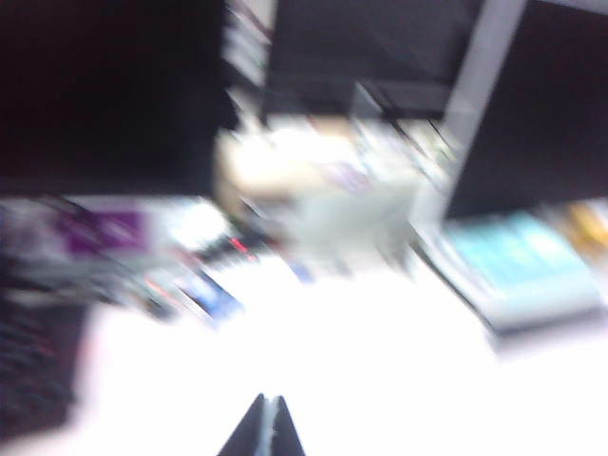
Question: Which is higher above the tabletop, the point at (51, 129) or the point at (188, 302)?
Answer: The point at (51, 129).

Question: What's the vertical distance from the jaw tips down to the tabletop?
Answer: 37.4cm.

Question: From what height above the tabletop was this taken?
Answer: 45.6cm.

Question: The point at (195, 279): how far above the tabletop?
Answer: 2.3cm.

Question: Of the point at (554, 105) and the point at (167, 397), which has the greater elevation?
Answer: The point at (554, 105).

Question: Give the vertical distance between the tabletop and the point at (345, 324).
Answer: 0.0cm.

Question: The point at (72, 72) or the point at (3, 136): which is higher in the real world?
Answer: The point at (72, 72).

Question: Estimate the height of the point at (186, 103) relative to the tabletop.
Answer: 34.6cm.

